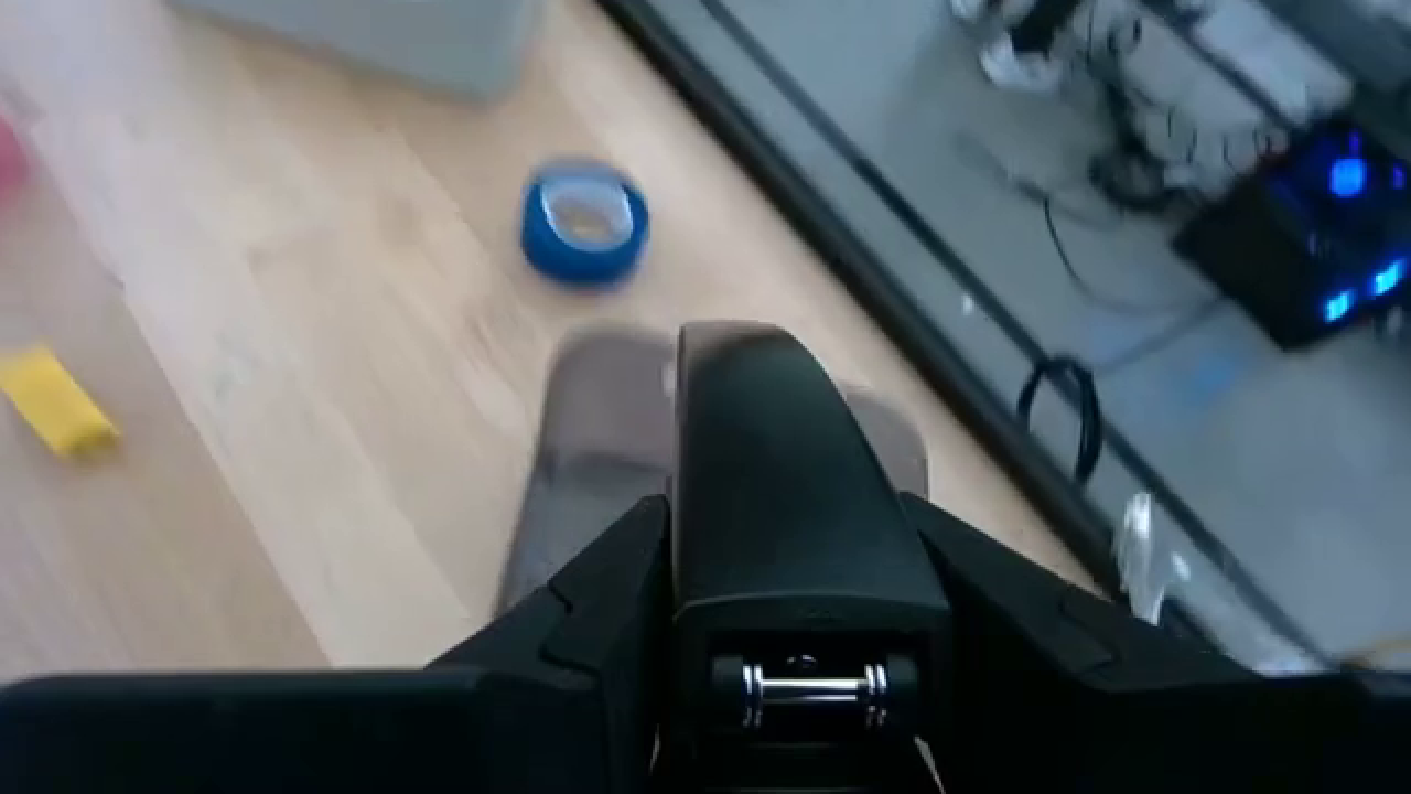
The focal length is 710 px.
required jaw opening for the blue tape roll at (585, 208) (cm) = 5.8
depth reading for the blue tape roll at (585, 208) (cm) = 35.4
